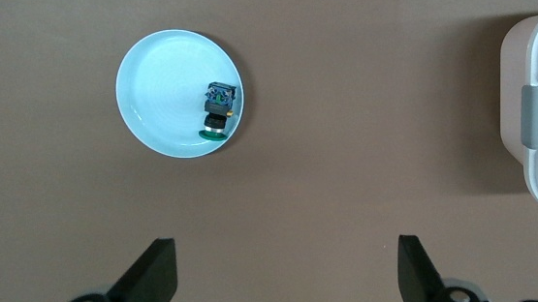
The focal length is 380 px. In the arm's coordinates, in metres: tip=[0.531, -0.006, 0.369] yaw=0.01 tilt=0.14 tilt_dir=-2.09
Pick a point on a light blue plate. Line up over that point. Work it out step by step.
Light blue plate: pixel (169, 68)
Spot straight below the gripper: (324, 90)
Error right in the image ≈ -0.223 m
Error up in the image ≈ 0.035 m
Image right, in the arm's axes = (cos(yaw), sin(yaw)) = (cos(0.01), sin(0.01)) = (1.000, 0.010)
Image up, in the arm's axes = (-sin(yaw), cos(yaw)) = (-0.010, 1.000)
Move = error right × image right + error up × image up = -0.223 × (1.000, 0.010) + 0.035 × (-0.010, 1.000) = (-0.223, 0.033) m
Goal = tip + move = (0.531, -0.006) + (-0.223, 0.033) = (0.308, 0.027) m
Length of the move = √((-0.223)² + 0.033²) = 0.225 m
Lined up to begin with (within 0.02 m)? 0.225 ≥ 0.02, so no
